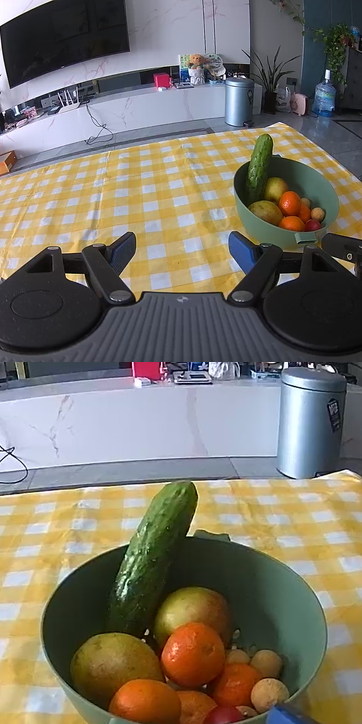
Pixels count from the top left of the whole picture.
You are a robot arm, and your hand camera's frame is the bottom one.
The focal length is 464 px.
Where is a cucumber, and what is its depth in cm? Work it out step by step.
Pixel: (152, 557)
Edges: (126, 547), (172, 565)
Size in pixels = √((172 - 126)² + (565 - 547)²) = 49 px
Physical size ≈ 3.8 cm
Distance = focal length · physical size / size in pixels = 464 · 3.8 / 49 = 36.0 cm
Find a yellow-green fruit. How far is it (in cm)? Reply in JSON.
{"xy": [115, 660], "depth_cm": 30.4}
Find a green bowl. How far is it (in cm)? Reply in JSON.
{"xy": [306, 606], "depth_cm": 31.8}
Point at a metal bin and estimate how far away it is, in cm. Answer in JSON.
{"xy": [309, 421], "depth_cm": 144.4}
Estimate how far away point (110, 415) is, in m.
1.70
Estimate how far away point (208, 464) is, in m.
1.74
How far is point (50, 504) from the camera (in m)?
0.64
